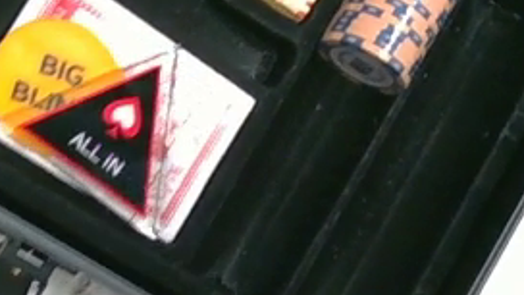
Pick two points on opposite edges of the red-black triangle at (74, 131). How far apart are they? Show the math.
Actual size ≈ 4.7 cm
Opposite edges: (22, 126), (154, 139)
Size in the image = √((154 − 22)² + (139 − 126)²) = 133 px
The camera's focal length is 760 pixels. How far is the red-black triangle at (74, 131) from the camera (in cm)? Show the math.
Distance from the camera = focal length × actual size ÷ size in the image = 760 × 4.7 ÷ 133 = 26.9 cm
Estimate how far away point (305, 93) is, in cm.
31.4
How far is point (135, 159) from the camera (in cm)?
27.5
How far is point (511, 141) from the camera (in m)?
0.317
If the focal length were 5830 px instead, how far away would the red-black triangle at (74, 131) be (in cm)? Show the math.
Distance from the camera = focal length × actual size ÷ size in the image = 5830 × 4.7 ÷ 133 = 206.0 cm
